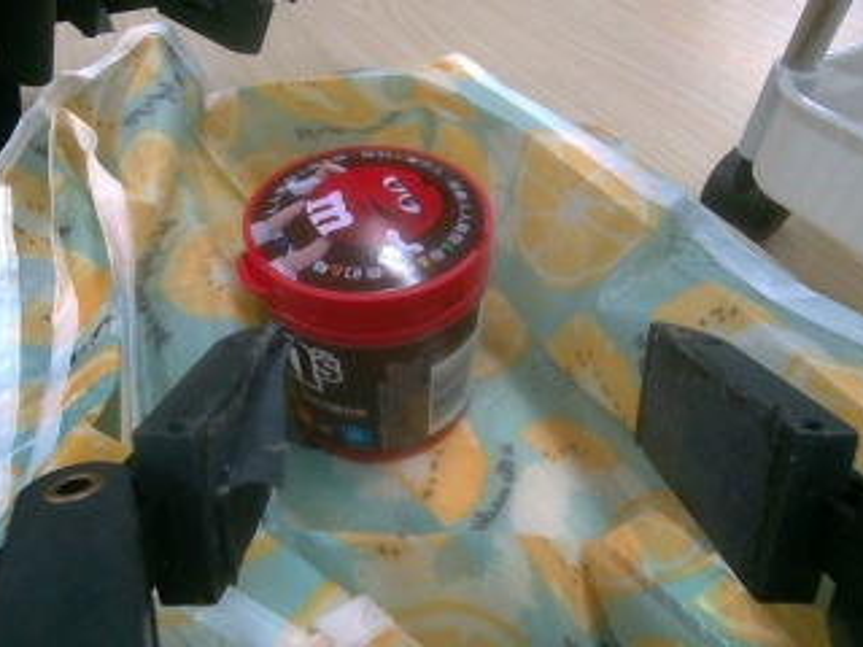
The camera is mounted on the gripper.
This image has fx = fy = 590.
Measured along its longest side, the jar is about 8.9cm.
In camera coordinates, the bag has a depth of 18.4cm.
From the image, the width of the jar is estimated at 5.9cm.
